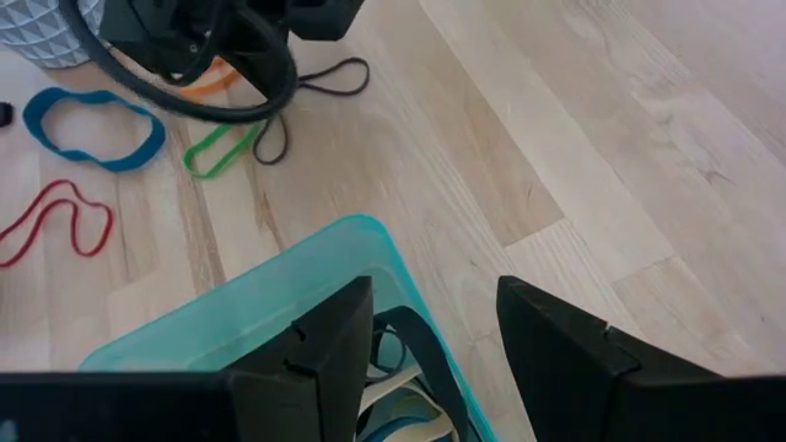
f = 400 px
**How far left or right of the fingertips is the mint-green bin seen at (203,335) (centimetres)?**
14.3 centimetres left

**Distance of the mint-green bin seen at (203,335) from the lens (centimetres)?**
approx. 27.3 centimetres

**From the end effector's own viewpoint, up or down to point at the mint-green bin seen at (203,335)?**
down

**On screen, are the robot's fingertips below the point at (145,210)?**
yes

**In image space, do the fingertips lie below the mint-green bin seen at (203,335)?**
no

